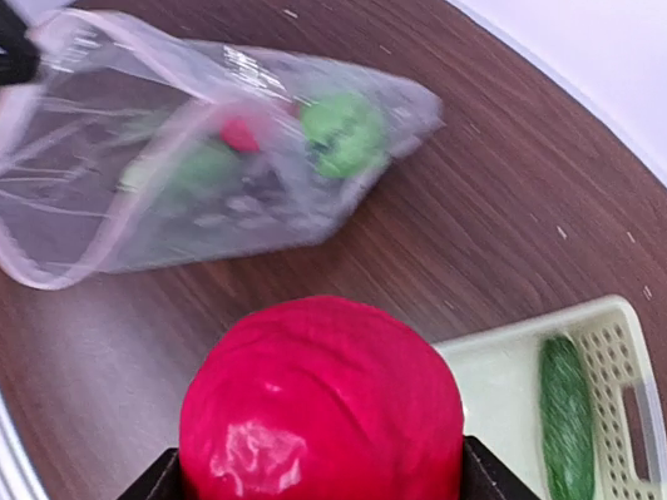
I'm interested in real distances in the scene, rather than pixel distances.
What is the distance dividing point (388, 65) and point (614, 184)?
27.9cm

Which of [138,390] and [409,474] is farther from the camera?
[138,390]

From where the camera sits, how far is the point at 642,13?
0.995 ft

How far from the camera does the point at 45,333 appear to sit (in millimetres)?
340

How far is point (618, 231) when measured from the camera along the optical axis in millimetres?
361

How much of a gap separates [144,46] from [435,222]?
300mm

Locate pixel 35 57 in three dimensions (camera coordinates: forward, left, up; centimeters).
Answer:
(12.7, 11.7, 7.6)

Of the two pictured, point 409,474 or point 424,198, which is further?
point 424,198

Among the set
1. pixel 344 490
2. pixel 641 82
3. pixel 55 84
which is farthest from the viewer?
pixel 641 82

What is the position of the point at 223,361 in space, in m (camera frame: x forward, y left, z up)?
(0.084, 0.023, -0.023)

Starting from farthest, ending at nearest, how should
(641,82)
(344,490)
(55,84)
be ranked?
(641,82)
(55,84)
(344,490)

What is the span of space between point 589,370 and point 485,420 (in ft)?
0.31

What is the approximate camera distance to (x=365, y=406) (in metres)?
0.07

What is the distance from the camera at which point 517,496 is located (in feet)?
0.21

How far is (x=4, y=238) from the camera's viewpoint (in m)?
0.16

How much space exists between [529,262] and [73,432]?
0.44m

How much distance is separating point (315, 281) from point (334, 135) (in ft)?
0.39

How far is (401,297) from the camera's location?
0.35m

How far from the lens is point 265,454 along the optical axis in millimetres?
71

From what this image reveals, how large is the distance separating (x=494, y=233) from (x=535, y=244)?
4.2cm

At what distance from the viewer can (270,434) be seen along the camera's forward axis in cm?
7.1

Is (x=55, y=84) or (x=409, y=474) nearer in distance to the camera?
(x=409, y=474)

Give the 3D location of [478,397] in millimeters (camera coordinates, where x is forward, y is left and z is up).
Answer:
(313, -116, -118)
